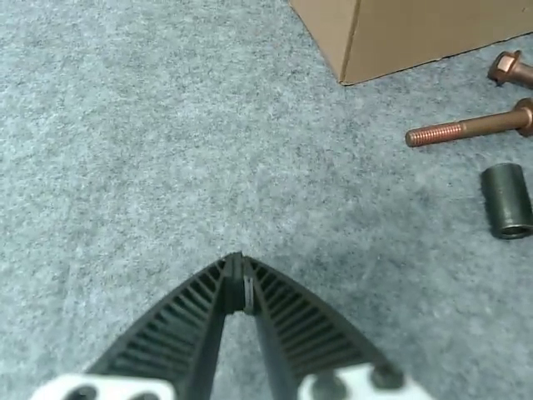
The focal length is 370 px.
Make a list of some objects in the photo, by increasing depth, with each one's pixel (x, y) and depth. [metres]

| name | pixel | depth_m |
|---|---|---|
| black metal cylinder | [508, 202] | 0.179 |
| copper bolt | [520, 118] | 0.205 |
| brown cardboard box | [361, 40] | 0.206 |
| copper bolt | [508, 67] | 0.220 |

